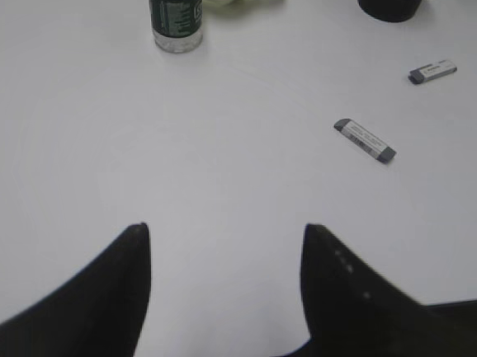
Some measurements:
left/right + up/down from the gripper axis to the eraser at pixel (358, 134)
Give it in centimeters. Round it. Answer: Go 14 centimeters right and 6 centimeters down.
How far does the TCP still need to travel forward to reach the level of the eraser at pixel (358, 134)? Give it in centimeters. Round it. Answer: Roughly 29 centimeters.
